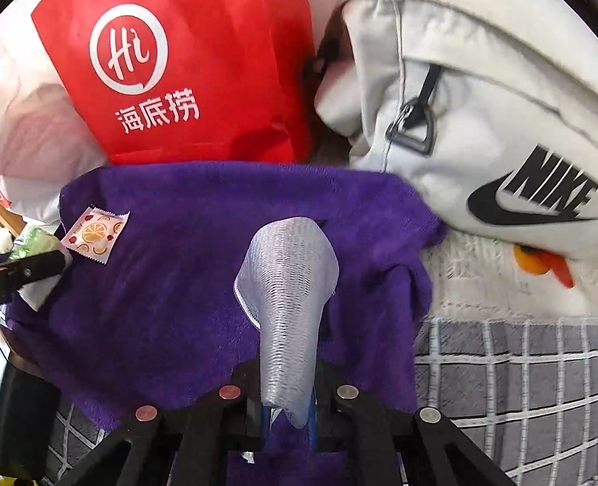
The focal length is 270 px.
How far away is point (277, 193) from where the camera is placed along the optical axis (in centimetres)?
20.7

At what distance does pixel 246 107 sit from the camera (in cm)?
17.5

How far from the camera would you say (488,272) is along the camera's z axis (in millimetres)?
167

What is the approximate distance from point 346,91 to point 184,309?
0.636 ft

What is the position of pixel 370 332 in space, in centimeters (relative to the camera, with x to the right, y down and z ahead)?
(3.9, 4.8, 13.7)

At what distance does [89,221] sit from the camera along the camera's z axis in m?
0.220

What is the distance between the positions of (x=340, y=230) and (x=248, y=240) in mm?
67

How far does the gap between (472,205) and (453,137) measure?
0.168 feet

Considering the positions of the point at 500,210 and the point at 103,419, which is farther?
the point at 500,210

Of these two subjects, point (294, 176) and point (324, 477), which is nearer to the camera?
point (324, 477)

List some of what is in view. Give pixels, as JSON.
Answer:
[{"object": "white mesh cloth", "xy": [289, 289]}]

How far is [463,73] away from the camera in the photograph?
0.114m

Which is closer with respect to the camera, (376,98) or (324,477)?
(324,477)

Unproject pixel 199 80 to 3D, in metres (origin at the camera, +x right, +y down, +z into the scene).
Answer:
(-0.068, -0.119, 0.158)

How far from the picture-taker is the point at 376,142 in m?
0.177

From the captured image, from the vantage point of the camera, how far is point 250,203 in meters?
0.216

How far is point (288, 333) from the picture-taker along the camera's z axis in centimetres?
7.9

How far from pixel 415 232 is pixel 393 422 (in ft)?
0.350
